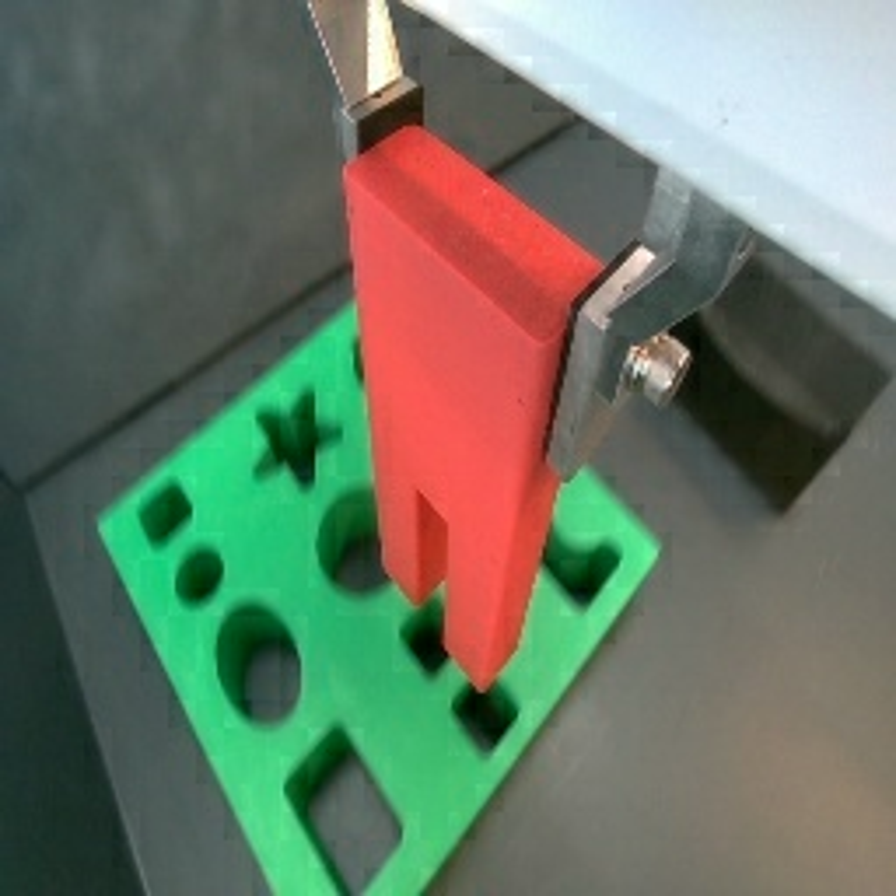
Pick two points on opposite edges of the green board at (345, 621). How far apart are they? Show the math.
Real span ≈ 24.2 cm
Edge pixels: (147, 478), (522, 748)
Apparent span = √((522 - 147)² + (748 - 478)²) = 462 px
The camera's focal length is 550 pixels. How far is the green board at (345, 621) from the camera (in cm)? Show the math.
Depth = focal length × real span / apparent span = 550 × 24.2 / 462 = 28.8 cm
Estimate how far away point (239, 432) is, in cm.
33.8
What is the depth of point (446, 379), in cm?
13.9
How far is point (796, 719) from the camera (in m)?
0.316
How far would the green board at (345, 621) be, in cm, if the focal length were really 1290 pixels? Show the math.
Depth = focal length × real span / apparent span = 1290 × 24.2 / 462 = 67.6 cm
